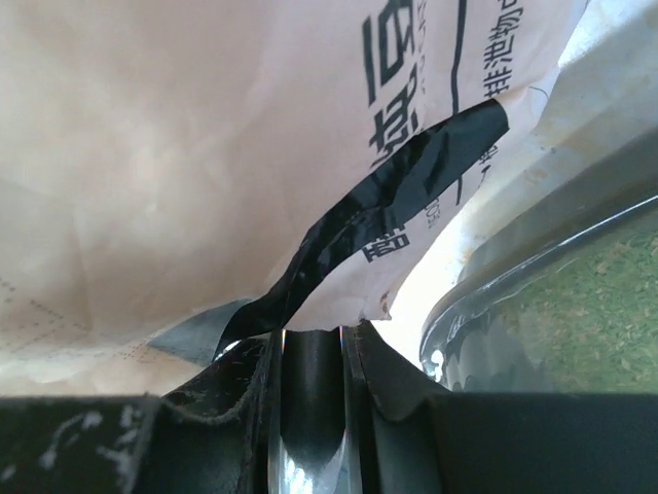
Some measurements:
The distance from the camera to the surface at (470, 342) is 196 mm.
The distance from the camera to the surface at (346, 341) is 108 mm.
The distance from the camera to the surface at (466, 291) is 187 mm.
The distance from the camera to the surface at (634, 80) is 176 mm.
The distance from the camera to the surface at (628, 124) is 186 mm.
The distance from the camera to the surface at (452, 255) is 251 mm.
